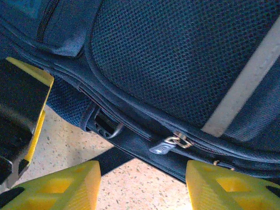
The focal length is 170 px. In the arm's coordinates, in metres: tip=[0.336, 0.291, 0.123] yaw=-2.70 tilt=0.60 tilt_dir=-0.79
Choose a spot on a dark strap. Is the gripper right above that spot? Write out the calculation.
Dark strap: pixel (112, 158)
Spot straight below the gripper: (156, 154)
Gap right in the picture ≈ -0.064 m
Gap up in the picture ≈ -0.017 m
Picture right, in the arm's axes = (cos(yaw), sin(yaw)) = (cos(-2.70), sin(-2.70)) = (-0.904, -0.427)
Picture up, in the arm's axes = (-sin(yaw), cos(yaw)) = (0.427, -0.904)
Move = gap right * picture right + gap up * picture up = -0.064 * (-0.904, -0.427) + (-0.017) * (0.427, -0.904) = (0.051, 0.043) m
New position = tip + move = (0.336, 0.291) + (0.051, 0.043) = (0.387, 0.334) m
Length of the move = sqrt(0.051^2 + 0.043^2) = 0.067 m
Lined up (within 0.02 m)? 0.067 >= 0.02, so no
